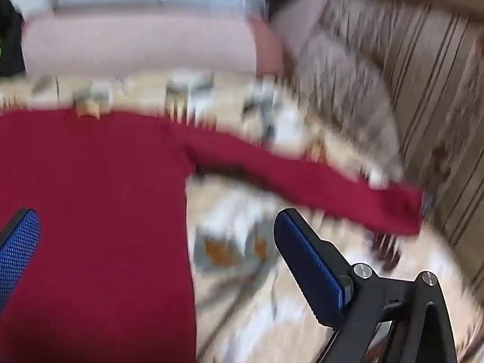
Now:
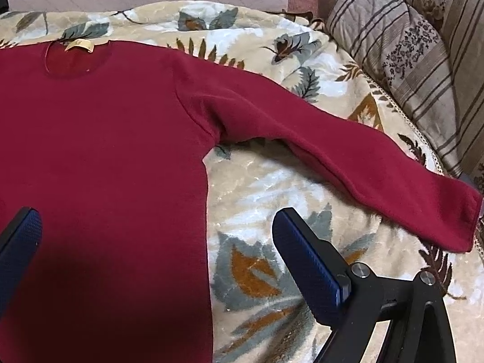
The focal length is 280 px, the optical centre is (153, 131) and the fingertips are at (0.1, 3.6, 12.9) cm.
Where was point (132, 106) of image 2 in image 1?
[131, 149]
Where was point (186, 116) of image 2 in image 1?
[171, 157]
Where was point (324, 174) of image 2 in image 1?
[275, 190]
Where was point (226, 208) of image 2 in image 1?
[200, 214]
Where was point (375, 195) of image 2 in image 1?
[318, 200]
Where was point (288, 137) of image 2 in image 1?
[250, 168]
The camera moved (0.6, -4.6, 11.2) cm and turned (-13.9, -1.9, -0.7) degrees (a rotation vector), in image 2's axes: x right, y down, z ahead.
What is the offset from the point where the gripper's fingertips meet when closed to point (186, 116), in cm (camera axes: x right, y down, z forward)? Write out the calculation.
Same point in image 1: (171, 157)
Lens distortion: small
Corrected for the turn = (171, 157) rotated by (13.9, 1.9, 0.7) degrees = (181, 89)
Shift in y = 89 − 116 = -27 px
Pixels from centre = 89 − 131 = -42 px
Depth = (focal length × move down − pixels from centre × move ahead) ÷ shift = (280 × (-4.6) − (-42) × 11.2) ÷ (-27) = (-1288 − (-470.4)) ÷ (-27) = -817.6 ÷ (-27) = 30.3 cm
Right of the camera = (x − centre x) × depth ÷ focal length = (186 − 153) × 30.3 ÷ 280 = 3.6 cm
Down from the camera = (y − centre y) × depth ÷ focal length = (116 − 131) × 30.3 ÷ 280 = -1.6 cm
Offset = (right, down, depth) − fingertips = (3.6, -1.6, 30.3) − (0.1, 3.6, 12.9) = (3.5, -5.2, 17.4) cm
Would the fingertips close on that exact spot? no
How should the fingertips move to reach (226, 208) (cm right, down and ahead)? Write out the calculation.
Same point in image 1: (200, 214)
Lens distortion: small
Corrected for the turn = (200, 214) rotated by (13.9, 1.9, 0.7) degrees = (207, 145)
Shift in y = 145 − 208 = -63 px
Pixels from centre = 145 − 131 = 14 px
Depth = (focal length × move down − pixels from centre × move ahead) ÷ shift = (280 × (-4.6) − 14 × 11.2) ÷ (-63) = (-1288 − 156.8) ÷ (-63) = -1444.8 ÷ (-63) = 22.9 cm
Right of the camera ≈ 6.3 cm
Down from the camera ≈ 6.6 cm
Offset = (right, down, depth) − fingertips = (6.3, 6.6, 22.9) − (0.1, 3.6, 12.9) = (6.2, 3.0, 10.0) cm
Would the fingertips close on that exact spot? no
